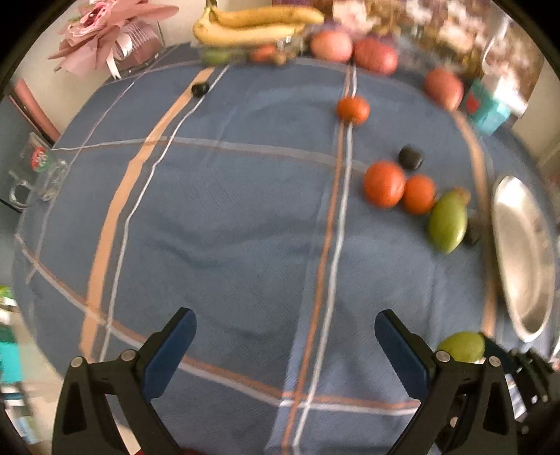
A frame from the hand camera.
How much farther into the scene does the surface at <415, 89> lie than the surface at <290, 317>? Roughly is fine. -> around 93 millimetres
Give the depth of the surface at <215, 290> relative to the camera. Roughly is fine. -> around 164 millimetres
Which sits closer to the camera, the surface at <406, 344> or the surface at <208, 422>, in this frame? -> the surface at <406, 344>
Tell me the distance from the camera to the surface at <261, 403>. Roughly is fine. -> around 137 millimetres
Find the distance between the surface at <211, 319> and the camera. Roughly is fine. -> around 158 millimetres
